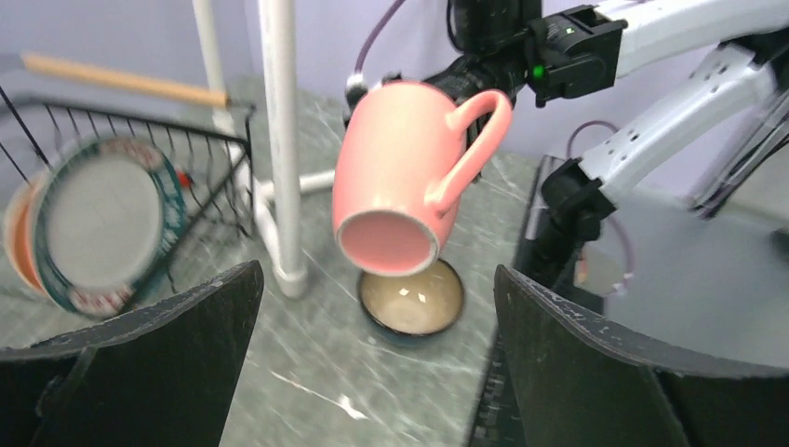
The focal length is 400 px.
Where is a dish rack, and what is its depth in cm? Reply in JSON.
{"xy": [42, 121], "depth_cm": 52.1}
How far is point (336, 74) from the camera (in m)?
0.894
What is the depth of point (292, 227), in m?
0.423
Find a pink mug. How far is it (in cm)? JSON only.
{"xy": [407, 169], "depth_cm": 21.0}
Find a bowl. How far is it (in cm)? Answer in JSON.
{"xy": [412, 304], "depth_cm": 50.9}
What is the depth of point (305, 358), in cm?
45.3
